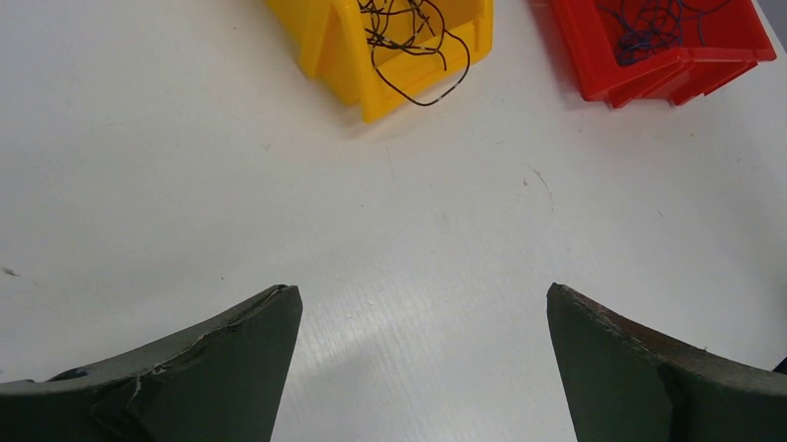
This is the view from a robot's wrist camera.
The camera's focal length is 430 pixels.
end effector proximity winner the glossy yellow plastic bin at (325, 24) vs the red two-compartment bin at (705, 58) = The glossy yellow plastic bin.
